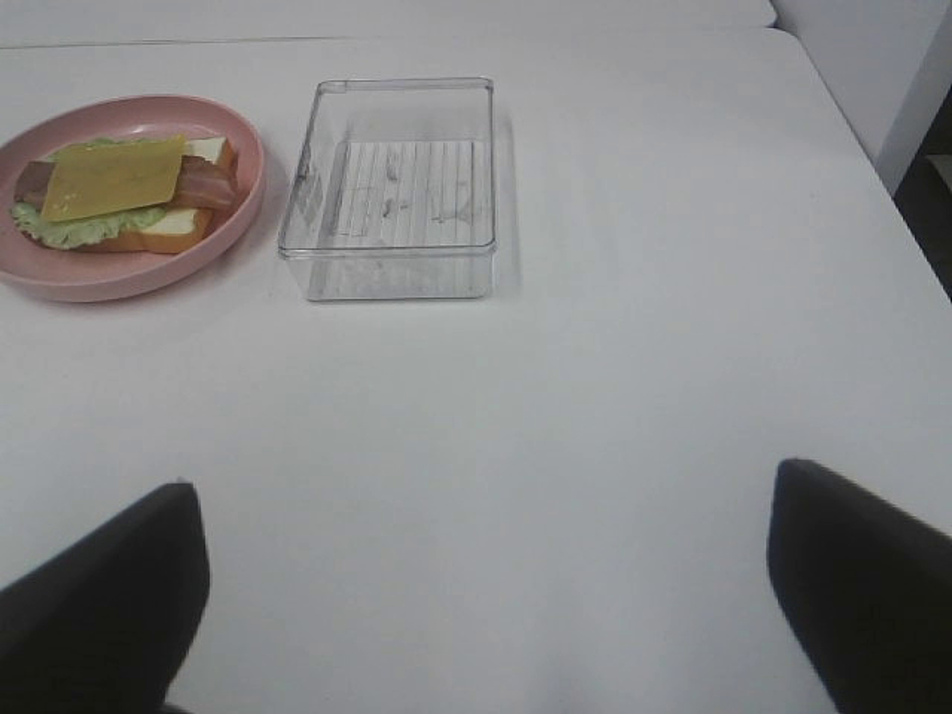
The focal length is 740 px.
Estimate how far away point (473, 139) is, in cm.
58.4
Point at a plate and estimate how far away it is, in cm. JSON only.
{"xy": [70, 275], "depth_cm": 48.9}
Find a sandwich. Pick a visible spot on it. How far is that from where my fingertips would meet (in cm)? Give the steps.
Where the fingertips would meet: at (477, 522), depth ≈ 12.0 cm
Sandwich: at (140, 194), depth ≈ 49.7 cm
Forward = object depth − fingertip depth = 49.7 − 12.0 = 37.7 cm
Right of the fingertips ≈ -22.2 cm
Down from the fingertips ≈ -12.1 cm
Distance = √(forward² + right² + down²) = √(37.7² + (-22.2)² + (-12.1)²) = 45.4 cm
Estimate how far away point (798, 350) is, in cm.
44.1
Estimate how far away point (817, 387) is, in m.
0.423
